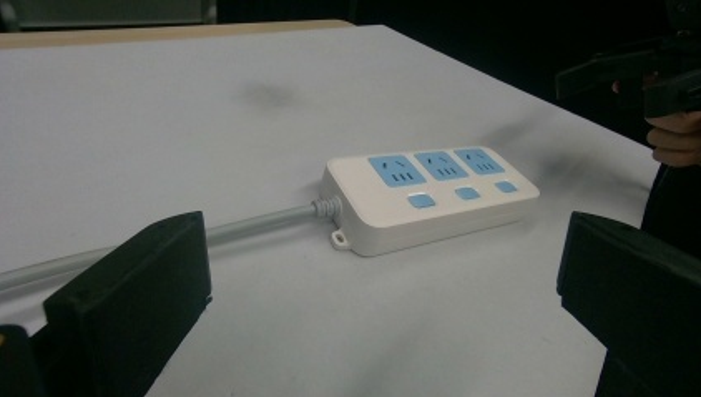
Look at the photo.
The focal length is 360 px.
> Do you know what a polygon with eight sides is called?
An octagon
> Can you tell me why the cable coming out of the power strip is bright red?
The cable isn't bright red; it's grey.
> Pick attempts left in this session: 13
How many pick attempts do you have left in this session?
I have 13 pick attempts left in this session.
> i need the depth for the spot at column 303, row 311
Give it in cm. Reply in plain English.
That's 19 centimetres.
> Which of the strip at pixel column 431, row 195 and the spot at column 540, row 352 is at the front, depth-wise? Reply in plain English.
That would be the spot at column 540, row 352.
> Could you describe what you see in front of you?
A white power strip with blue sockets and switches is lying on a pale tabletop, with its cable running off to the left. My two dark gripper fingers reach in from the lower corners. The background is dark, and part of a hand shows at the right edge.
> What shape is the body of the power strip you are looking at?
A long rectangle with rounded corners
> Distance between the spot at column 138, row 113 and the strip at pixel column 431, row 195 please
Give it in cm. Reply in plain English.
I'd say 24 centimetres.
